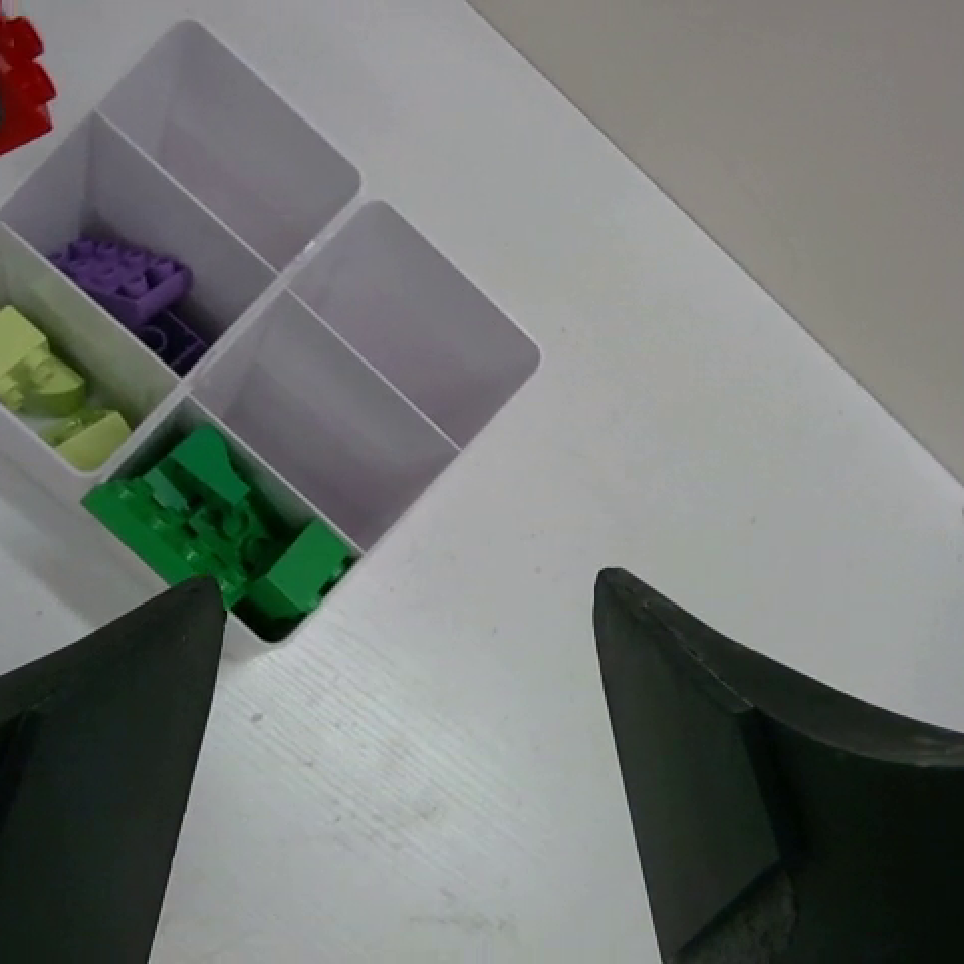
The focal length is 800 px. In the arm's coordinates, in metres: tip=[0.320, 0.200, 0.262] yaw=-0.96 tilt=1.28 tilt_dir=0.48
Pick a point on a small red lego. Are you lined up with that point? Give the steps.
Small red lego: at (15, 45)
Spot straight below the gripper: (221, 716)
Error right in the picture ~ -0.090 m
Error up in the picture ~ 0.129 m
Picture right, in the arm's axes = (cos(yaw), sin(yaw)) = (cos(-0.96), sin(-0.96)) = (0.574, -0.819)
Picture up, in the arm's axes = (-sin(yaw), cos(yaw)) = (0.819, 0.574)
Move = error right * picture right + error up * picture up = -0.090 * (0.574, -0.819) + 0.129 * (0.819, 0.574) = (0.054, 0.148) m
New position = tip + move = (0.320, 0.200) + (0.054, 0.148) = (0.374, 0.348) m
Length of the move = sqrt(0.054**2 + 0.148**2) = 0.158 m
Lined up (within 0.02 m)? 0.158 >= 0.02, so no
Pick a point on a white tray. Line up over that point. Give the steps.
White tray: at (358, 362)
Spot straight below the gripper: (221, 716)
Error right in the picture ~ 0.024 m
Error up in the picture ~ 0.122 m
Picture right, in the arm's axes = (cos(yaw), sin(yaw)) = (cos(-0.96), sin(-0.96)) = (0.574, -0.819)
Picture up, in the arm's axes = (-sin(yaw), cos(yaw)) = (0.819, 0.574)
Move = error right * picture right + error up * picture up = 0.024 * (0.574, -0.819) + 0.122 * (0.819, 0.574) = (0.114, 0.050) m
New position = tip + move = (0.320, 0.200) + (0.114, 0.050) = (0.434, 0.250) m
Length of the move = sqrt(0.114**2 + 0.050**2) = 0.124 m
Lined up before moving (within 0.02 m)? 0.124 >= 0.02, so no
